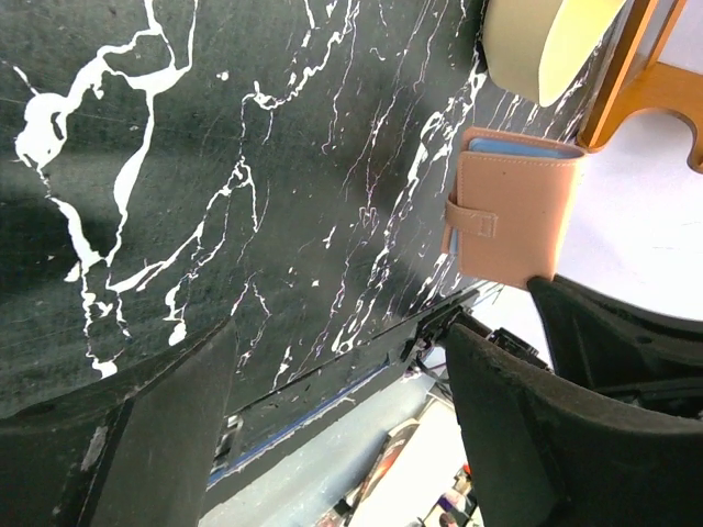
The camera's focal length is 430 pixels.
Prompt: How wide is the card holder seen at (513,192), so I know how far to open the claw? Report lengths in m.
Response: 0.078 metres.

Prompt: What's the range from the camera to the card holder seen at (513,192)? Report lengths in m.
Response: 0.272 metres.

